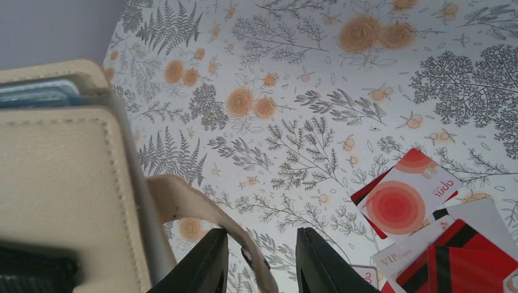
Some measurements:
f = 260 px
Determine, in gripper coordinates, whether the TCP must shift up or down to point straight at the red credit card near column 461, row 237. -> Down.
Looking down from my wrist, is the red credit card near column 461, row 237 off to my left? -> no
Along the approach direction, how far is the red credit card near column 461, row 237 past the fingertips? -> Approximately 11.5 centimetres.
